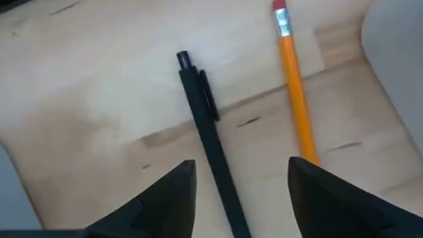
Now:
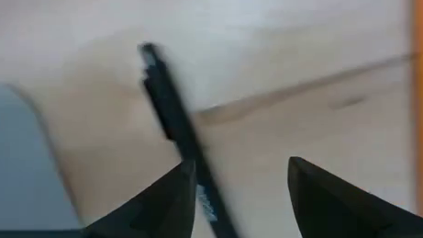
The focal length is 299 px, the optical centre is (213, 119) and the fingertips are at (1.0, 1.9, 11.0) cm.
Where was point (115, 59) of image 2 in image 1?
[75, 103]
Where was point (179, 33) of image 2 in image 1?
[123, 81]
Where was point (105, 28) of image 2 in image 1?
[67, 80]
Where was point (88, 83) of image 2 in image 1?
[53, 123]
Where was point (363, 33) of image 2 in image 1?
[253, 73]
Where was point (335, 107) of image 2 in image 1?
[242, 124]
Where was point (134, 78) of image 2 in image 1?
[92, 116]
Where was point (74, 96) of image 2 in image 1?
[41, 135]
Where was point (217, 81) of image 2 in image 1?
[153, 114]
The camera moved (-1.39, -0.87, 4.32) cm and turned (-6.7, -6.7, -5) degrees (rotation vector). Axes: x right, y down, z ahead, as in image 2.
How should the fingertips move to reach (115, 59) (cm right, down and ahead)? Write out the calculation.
Same point in image 1: (75, 103)
Lens distortion: small
Corrected for the turn = (75, 103) rotated by (6.7, 6.7, 5) degrees = (117, 59)
Shift in x = 117 - 115 = 2 px, too small to triangulate
Depth ≈ 13.3 cm
Right of the camera = (x - centre x) * depth / focal length = (115 - 213) * 13.3 / 299 = -4.4 cm
Down from the camera = (y - centre y) * depth / focal length = (59 - 119) * 13.3 / 299 = -2.7 cm
Offset = (right, down, depth) - fingertips = (-4.4, -2.7, 13.3) - (1.0, 1.9, 11.0) = (-5.4, -4.6, 2.3) cm
Between the fingers? no
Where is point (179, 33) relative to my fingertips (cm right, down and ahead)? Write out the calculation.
Same point in image 1: (123, 81)
Lens distortion: small
Corrected for the turn = (123, 81) rotated by (6.7, 6.7, 5) degrees = (163, 40)
Shift in x = 163 - 179 = -16 px
Pixels from centre = 163 - 213 = -50 px
Depth = (focal length * move right - pixels from centre * move ahead) / shift = (299 * (-1.39) - (-50) * 4.32) / (-16) = (-415.61 - (-216)) / (-16) = -199.61 / (-16) = 12.5 cm
Right of the camera = (x - centre x) * depth / focal length = (179 - 213) * 12.5 / 299 = -1.4 cm
Down from the camera = (y - centre y) * depth / focal length = (33 - 119) * 12.5 / 299 = -3.6 cm
Offset = (right, down, depth) - fingertips = (-1.4, -3.6, 12.5) - (1.0, 1.9, 11.0) = (-2.4, -5.5, 1.5) cm
Between the fingers? no
